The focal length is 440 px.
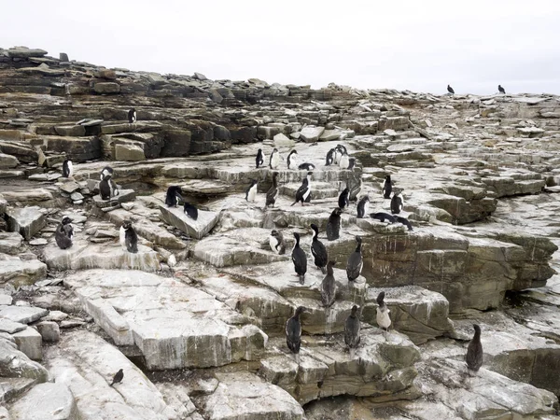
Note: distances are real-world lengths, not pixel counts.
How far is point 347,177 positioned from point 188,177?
5937mm

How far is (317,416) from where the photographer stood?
8719 mm

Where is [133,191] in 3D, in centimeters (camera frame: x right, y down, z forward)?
(-477, -59, 1448)

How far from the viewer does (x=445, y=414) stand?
8.89 meters

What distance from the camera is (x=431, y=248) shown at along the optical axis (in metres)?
12.4

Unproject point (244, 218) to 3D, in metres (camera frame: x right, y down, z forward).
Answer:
(-1.05, 0.26, 12.93)

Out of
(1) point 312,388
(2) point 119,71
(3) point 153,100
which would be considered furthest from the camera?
(2) point 119,71

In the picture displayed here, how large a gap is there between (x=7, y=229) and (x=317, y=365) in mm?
8107

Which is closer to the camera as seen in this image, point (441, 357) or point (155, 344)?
point (155, 344)

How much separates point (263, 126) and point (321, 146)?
160 inches

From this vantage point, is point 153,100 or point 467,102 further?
point 467,102

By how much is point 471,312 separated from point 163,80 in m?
21.9

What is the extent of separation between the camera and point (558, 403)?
1067 cm

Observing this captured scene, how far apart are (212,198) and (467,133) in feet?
75.5

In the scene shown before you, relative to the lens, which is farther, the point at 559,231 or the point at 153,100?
the point at 153,100

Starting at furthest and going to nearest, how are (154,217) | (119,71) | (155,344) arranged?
(119,71), (154,217), (155,344)

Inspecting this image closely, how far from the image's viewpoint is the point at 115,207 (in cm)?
1318

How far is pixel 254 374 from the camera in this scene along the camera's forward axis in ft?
26.0

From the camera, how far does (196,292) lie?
29.5 feet

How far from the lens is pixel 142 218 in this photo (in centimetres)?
1264

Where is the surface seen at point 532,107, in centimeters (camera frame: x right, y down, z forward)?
(1989, -805, 3497)

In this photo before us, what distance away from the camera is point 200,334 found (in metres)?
7.52

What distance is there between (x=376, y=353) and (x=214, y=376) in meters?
3.54
